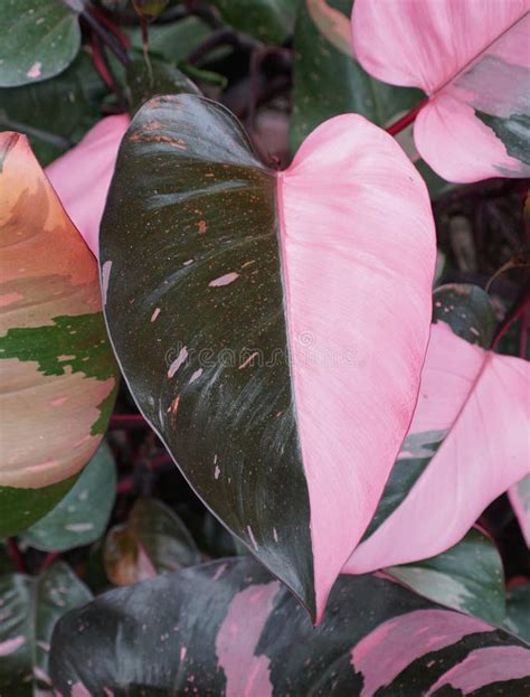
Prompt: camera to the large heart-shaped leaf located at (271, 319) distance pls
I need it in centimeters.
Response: 35.5 cm

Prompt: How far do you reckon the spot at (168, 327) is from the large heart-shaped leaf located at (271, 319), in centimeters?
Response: 3.4 cm

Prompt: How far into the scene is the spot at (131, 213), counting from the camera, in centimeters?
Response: 36.9 cm

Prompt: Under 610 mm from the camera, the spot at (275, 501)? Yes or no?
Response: Yes

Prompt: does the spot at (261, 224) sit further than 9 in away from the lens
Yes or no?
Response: Yes

